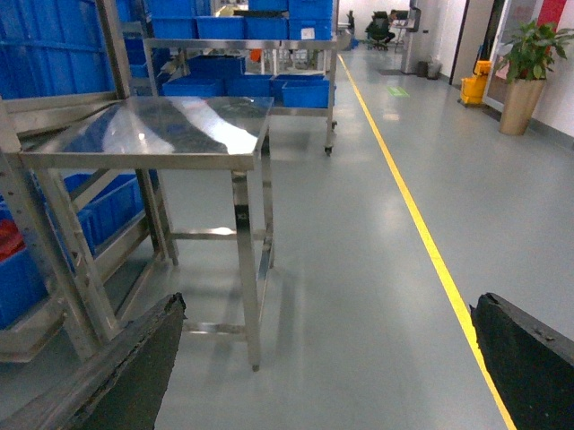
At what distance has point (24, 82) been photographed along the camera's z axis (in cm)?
104.2

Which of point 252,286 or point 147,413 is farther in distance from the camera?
point 252,286

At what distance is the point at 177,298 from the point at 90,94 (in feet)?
4.434

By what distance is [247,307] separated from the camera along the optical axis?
105.7cm

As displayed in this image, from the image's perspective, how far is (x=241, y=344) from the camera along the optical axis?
4.314 ft

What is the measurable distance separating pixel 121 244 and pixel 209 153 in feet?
2.688

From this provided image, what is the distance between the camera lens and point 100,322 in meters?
1.109

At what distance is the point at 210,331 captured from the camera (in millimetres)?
1126

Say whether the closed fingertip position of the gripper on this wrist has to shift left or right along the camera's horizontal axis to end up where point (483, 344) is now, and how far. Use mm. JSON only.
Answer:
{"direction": "right", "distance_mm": 42}

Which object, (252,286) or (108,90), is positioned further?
(108,90)

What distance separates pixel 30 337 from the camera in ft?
3.066

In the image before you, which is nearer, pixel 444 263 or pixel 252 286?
pixel 252 286

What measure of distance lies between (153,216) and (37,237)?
0.678 meters

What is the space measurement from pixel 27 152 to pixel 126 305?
0.741 m

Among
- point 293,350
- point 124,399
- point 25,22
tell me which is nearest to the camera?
point 124,399

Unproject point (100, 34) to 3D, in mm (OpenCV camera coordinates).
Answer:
(-681, -665, 1256)

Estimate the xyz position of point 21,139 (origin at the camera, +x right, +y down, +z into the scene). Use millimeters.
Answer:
(-655, -202, 861)

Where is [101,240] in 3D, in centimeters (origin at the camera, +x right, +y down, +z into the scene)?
(-74.2, 6.8, 138.5)

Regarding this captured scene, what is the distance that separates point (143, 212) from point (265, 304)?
717 millimetres

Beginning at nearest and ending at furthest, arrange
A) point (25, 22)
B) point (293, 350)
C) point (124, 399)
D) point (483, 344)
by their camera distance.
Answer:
point (124, 399) → point (483, 344) → point (25, 22) → point (293, 350)

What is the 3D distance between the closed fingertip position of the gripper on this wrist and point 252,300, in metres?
0.973

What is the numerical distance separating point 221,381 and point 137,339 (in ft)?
4.042

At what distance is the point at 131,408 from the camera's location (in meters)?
0.073

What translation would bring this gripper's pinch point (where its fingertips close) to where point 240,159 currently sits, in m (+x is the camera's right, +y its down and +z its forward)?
(-0.128, -0.166, 0.706)

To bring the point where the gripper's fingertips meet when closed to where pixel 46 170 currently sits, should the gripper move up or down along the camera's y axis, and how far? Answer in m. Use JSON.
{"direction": "up", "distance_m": 0.146}

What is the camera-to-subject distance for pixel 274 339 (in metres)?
1.340

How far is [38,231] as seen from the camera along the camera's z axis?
2.910ft
